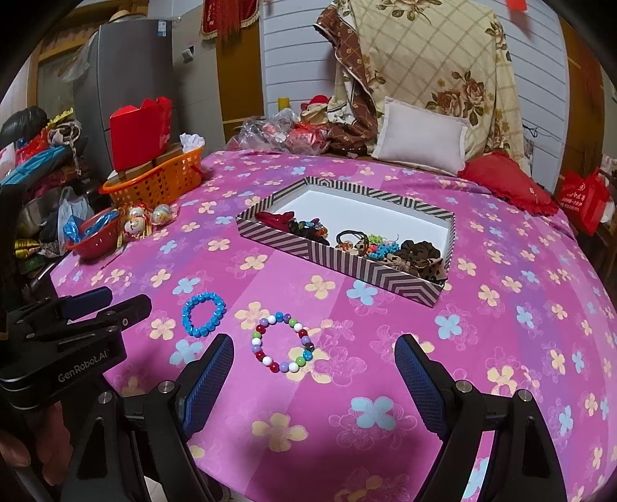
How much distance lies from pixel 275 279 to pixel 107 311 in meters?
0.22

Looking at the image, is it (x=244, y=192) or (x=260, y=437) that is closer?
(x=260, y=437)

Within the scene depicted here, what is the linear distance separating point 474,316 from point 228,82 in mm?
1663

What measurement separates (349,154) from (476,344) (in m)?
0.91

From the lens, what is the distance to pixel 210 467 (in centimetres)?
13.7

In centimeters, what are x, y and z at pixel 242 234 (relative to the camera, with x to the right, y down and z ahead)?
(-11.5, -6.8, 38.8)

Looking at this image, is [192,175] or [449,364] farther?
[192,175]

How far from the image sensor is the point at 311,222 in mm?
387

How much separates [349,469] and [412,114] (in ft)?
3.94

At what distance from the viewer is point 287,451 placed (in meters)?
0.15

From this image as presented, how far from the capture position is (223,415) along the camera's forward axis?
0.18 meters

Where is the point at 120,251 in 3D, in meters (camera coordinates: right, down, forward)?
(-0.406, -0.049, 0.388)

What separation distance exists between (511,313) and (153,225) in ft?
2.29

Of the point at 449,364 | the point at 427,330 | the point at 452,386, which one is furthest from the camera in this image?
the point at 427,330

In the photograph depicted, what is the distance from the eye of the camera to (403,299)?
0.28m

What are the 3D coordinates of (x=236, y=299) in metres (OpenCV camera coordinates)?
(-0.092, 0.031, 0.285)

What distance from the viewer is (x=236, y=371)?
0.695 feet

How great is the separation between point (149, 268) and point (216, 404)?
0.28 metres

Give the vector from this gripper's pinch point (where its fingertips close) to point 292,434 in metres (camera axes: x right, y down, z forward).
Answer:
(-0.016, 0.097, 0.037)

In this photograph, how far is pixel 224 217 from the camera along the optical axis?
453mm

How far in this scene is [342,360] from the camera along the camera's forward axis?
22.0 cm

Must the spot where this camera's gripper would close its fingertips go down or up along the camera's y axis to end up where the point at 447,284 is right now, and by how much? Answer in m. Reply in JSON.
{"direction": "up", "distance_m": 0.023}

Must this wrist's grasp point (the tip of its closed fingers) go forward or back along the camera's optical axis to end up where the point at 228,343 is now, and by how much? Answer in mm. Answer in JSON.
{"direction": "back", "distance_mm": 22}

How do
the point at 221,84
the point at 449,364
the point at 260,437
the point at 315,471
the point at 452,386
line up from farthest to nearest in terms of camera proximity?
the point at 221,84 → the point at 449,364 → the point at 260,437 → the point at 315,471 → the point at 452,386

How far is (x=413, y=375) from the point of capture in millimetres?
90

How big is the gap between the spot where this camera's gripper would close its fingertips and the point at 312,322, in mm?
128

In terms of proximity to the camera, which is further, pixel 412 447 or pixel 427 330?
pixel 427 330
